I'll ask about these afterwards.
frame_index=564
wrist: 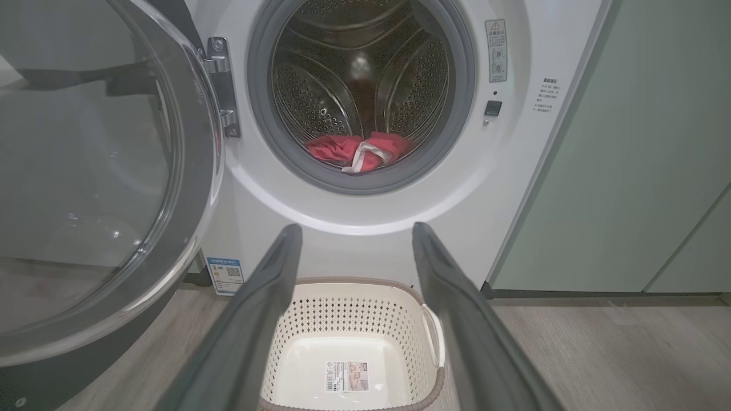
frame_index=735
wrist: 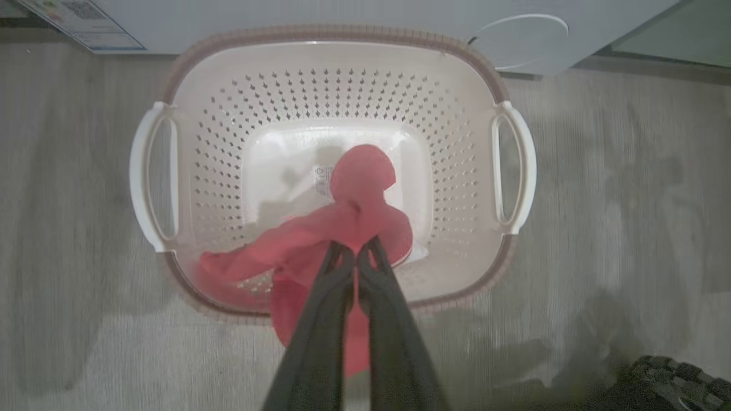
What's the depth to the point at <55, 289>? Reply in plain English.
Maybe 0.335 m.
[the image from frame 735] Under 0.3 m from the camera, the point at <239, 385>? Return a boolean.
False
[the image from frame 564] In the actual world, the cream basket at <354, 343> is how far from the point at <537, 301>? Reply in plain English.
About 0.543 m, straight-line.
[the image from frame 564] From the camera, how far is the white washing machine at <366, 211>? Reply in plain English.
About 0.562 m from the camera.
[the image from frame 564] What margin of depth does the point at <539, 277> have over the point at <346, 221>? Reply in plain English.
The gap is 0.098 m.
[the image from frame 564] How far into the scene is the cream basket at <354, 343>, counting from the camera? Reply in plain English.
0.634 m.
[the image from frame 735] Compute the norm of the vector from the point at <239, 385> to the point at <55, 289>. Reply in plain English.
They're about 0.266 m apart.
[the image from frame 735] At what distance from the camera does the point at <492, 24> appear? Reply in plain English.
It's 0.288 m away.
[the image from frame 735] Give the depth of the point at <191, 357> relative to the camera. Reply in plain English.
Depth: 0.362 m.
